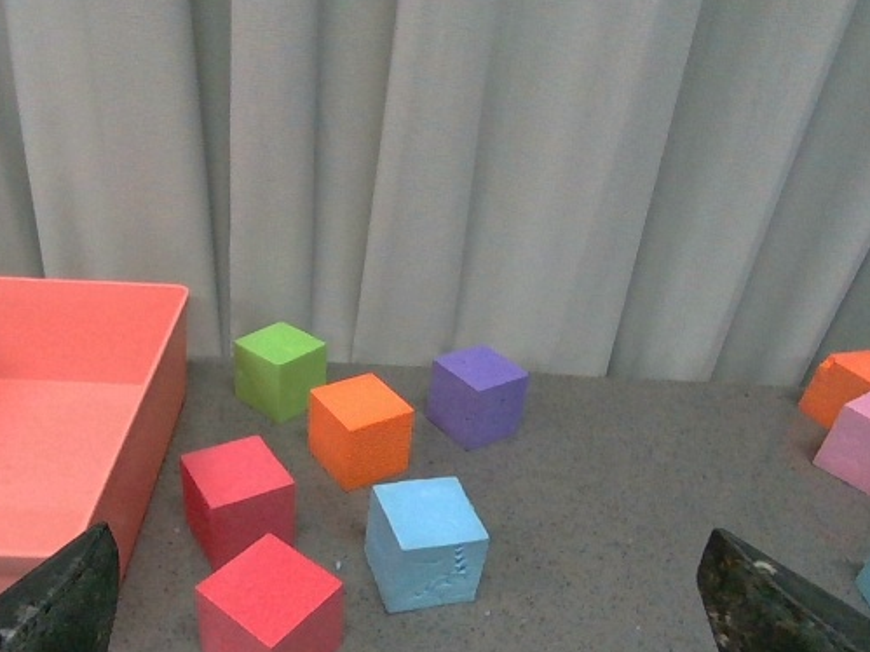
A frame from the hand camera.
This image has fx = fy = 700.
<question>Is it wrong to say that the marked blue block at [426, 546] sits right of the red cube at [271, 616] from the camera's point of view?</question>
<answer>no</answer>
<question>With x counting up from the image's left edge, would assigning the red cube at [271, 616]'s x to the marked blue block at [426, 546] by mistake give an x that is too large or too small?</question>
<answer>too small</answer>
